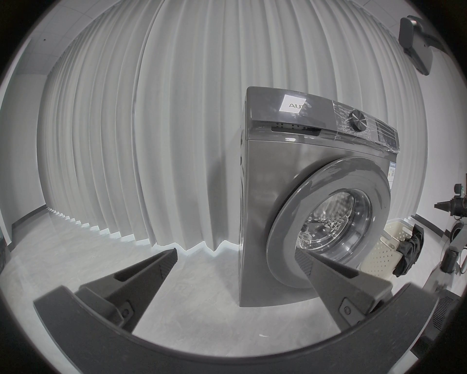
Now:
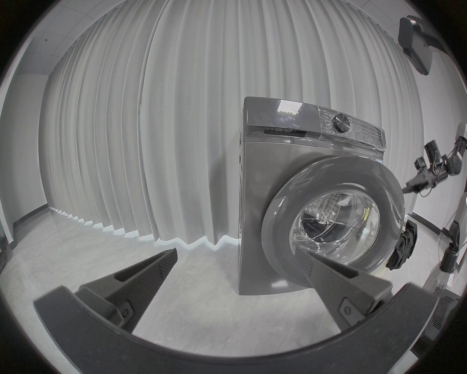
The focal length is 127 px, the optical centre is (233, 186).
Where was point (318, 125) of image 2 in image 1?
[334, 122]
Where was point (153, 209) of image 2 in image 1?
[148, 213]
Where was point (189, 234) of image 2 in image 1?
[187, 238]
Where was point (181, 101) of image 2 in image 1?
[177, 97]
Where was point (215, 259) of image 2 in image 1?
[214, 266]
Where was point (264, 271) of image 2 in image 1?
[267, 285]
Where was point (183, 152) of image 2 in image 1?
[179, 152]
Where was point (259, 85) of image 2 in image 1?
[261, 82]
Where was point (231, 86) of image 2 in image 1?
[231, 81]
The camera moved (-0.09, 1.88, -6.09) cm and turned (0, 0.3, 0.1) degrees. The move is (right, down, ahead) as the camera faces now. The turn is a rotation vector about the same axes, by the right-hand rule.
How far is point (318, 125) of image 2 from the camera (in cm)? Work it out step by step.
Same point in image 1: (334, 122)
Lens distortion: too large to triangulate
Depth by eye ≈ 29.2 cm
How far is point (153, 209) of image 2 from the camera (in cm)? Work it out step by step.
Same point in image 1: (148, 213)
Lens distortion: too large to triangulate
Depth by eye ≈ 81.7 cm
